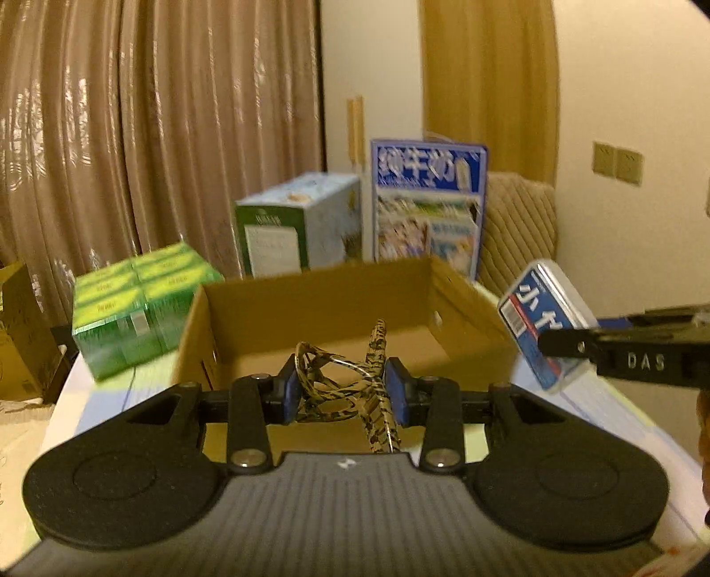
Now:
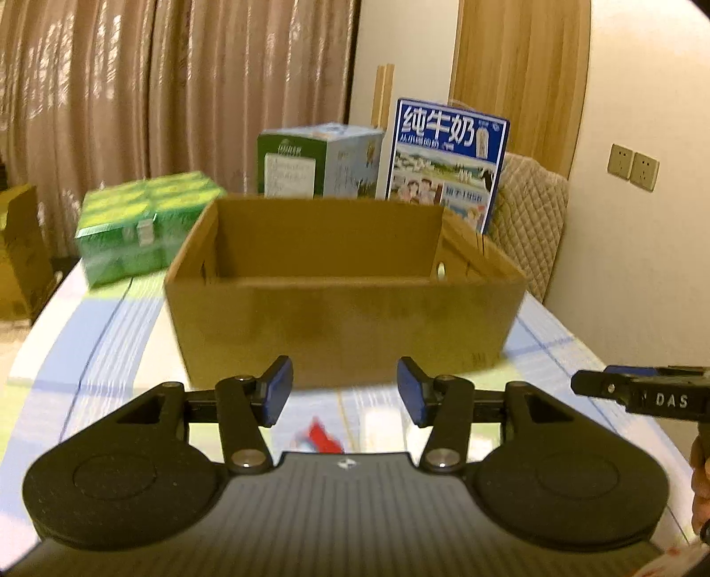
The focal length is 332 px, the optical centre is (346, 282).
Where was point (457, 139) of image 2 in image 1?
[437, 174]
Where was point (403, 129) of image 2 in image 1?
[381, 172]
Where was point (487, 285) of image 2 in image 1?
[482, 354]
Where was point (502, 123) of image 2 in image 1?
[481, 151]
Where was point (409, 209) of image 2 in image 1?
[397, 267]
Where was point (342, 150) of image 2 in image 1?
[321, 211]
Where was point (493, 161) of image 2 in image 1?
[476, 191]
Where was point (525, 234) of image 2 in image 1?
[518, 251]
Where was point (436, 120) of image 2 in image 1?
[412, 158]
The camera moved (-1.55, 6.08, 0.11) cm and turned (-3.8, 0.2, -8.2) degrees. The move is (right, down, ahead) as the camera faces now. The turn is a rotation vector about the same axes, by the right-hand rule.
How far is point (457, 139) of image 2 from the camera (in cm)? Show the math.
Match in image 1: (437, 174)
Lens distortion: too large to triangulate
Depth: about 56.7 cm
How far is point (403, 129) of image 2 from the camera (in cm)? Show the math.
Match in image 1: (381, 172)
Lens distortion: too large to triangulate
Depth: about 60.3 cm
